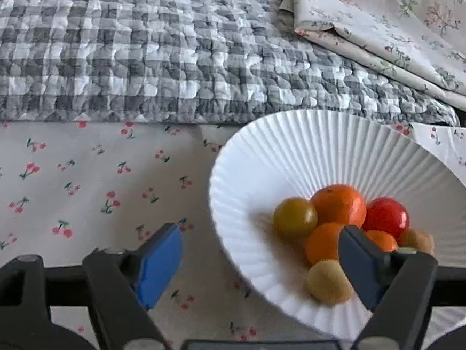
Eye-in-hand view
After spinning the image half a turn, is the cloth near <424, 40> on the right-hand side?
no
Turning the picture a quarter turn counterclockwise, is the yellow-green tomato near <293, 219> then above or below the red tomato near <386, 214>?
below
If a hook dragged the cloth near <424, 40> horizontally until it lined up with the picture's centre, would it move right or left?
left
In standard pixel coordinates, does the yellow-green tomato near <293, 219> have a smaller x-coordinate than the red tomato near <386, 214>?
yes
